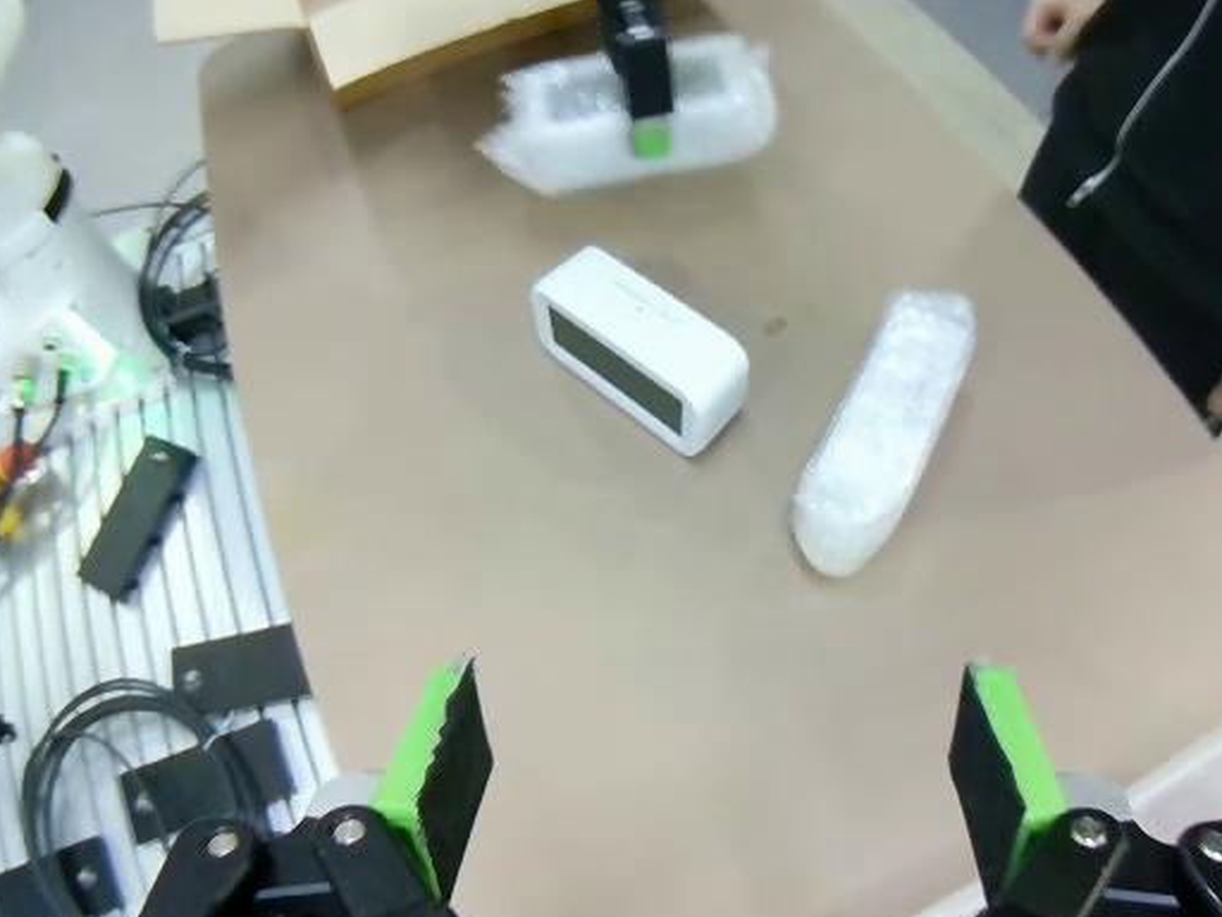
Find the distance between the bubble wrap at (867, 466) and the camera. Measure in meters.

0.43 meters

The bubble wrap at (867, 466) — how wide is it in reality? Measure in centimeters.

5 centimeters

